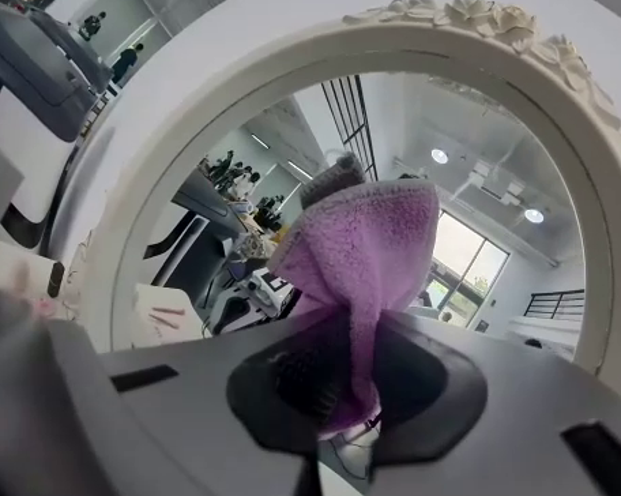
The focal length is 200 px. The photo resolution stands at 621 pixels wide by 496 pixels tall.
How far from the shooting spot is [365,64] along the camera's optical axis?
7.34 inches

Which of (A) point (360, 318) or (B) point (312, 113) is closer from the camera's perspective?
(A) point (360, 318)

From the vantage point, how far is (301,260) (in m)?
0.101

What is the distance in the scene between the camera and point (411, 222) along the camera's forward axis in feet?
0.290

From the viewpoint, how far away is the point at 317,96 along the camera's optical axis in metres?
2.474

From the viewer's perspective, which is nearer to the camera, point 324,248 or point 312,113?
point 324,248

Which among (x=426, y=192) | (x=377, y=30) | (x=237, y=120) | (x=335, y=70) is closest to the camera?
(x=426, y=192)

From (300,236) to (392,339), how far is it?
61 millimetres

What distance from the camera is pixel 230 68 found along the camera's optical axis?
0.205 meters

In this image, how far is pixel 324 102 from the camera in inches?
103.41

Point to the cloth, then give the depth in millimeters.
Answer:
[364,245], 90 millimeters

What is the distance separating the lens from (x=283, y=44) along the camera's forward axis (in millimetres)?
180

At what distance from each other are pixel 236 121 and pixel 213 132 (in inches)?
1.36

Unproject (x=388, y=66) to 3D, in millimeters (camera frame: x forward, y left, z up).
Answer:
(178, -85, 221)

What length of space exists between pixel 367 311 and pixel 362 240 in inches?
1.23

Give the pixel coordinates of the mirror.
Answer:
[507, 218]

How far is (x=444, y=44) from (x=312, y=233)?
241 millimetres

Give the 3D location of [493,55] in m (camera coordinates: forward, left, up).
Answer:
(0.089, -0.163, 0.178)

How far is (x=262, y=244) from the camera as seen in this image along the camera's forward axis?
8.370 ft
